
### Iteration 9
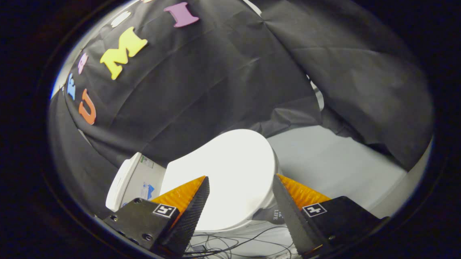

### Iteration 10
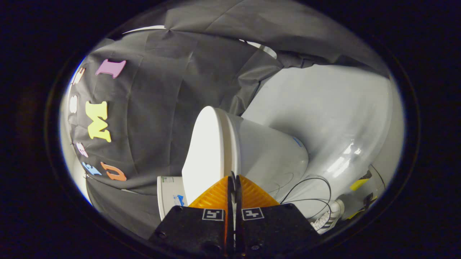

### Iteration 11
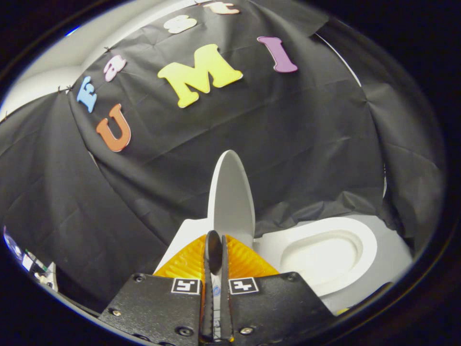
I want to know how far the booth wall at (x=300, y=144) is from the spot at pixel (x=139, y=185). Measured point to point, the booth wall at (x=300, y=144) and the spot at pixel (x=139, y=185) are 125.4cm apart.
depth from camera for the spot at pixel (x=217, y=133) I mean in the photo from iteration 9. The spot at pixel (x=217, y=133) is at a depth of 109.2cm.
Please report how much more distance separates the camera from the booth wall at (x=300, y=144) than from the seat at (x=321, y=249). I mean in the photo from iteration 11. Relative to the camera, the booth wall at (x=300, y=144) is deeper than the seat at (x=321, y=249) by 46.2cm.
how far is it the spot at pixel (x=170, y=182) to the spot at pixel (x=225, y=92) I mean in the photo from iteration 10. The segment joining the spot at pixel (x=170, y=182) and the spot at pixel (x=225, y=92) has a length of 88.4cm.
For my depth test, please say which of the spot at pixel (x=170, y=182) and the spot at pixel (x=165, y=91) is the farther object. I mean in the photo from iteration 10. Looking at the spot at pixel (x=170, y=182) and the spot at pixel (x=165, y=91), the one further back is the spot at pixel (x=165, y=91).
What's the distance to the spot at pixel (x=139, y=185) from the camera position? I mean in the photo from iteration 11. The depth of the spot at pixel (x=139, y=185) is 111.7cm.
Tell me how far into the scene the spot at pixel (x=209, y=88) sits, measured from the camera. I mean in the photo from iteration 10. The z-distance from the camera to the spot at pixel (x=209, y=88) is 87.4cm.
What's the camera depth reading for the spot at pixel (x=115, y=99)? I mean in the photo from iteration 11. From where the picture was taken, the spot at pixel (x=115, y=99) is about 76.5cm away.
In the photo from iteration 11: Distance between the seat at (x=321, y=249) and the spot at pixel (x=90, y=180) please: The direct distance between the seat at (x=321, y=249) and the spot at pixel (x=90, y=180) works out to 170.7cm.
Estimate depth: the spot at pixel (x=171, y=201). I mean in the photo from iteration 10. The camera depth at the spot at pixel (x=171, y=201) is 38.9cm.
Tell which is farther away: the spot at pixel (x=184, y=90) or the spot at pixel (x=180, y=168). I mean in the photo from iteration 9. Looking at the spot at pixel (x=184, y=90) and the spot at pixel (x=180, y=168), the one further back is the spot at pixel (x=184, y=90).
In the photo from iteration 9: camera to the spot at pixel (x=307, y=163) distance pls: From the lens, the spot at pixel (x=307, y=163) is about 58.1cm away.
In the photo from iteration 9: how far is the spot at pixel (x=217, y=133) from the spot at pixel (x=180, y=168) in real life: The spot at pixel (x=180, y=168) and the spot at pixel (x=217, y=133) sit about 65.3cm from each other.
